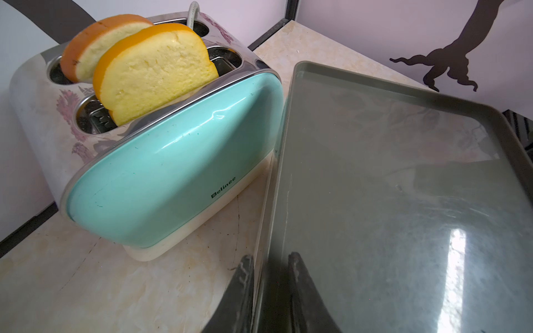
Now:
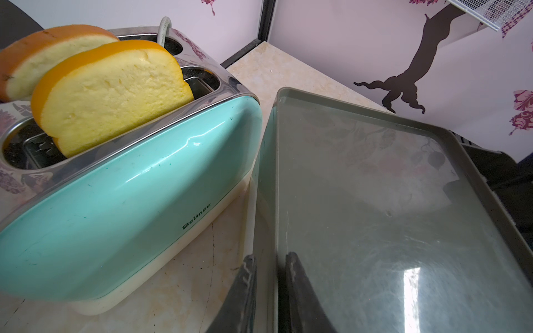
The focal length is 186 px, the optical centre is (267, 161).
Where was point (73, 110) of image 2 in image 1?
[122, 87]
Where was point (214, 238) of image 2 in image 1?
[239, 210]
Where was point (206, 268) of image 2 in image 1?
[231, 235]
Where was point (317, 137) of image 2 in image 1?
[334, 109]
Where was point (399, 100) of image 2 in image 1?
[445, 76]
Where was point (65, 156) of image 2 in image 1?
[117, 126]
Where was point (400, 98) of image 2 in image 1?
[446, 74]
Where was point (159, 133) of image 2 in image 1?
[188, 106]
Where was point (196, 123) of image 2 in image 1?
[220, 98]
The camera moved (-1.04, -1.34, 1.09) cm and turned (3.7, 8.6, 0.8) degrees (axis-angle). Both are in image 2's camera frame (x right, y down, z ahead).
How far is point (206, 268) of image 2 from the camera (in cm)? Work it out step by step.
In image 1: (231, 235)
Lens distortion: small, but non-square pixels can throw off triangulation
Depth by eye ≈ 26.0 cm
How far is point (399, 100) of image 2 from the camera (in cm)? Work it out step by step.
In image 1: (445, 76)
Lens distortion: small, but non-square pixels can throw off triangulation
Depth by eye ≈ 66.8 cm
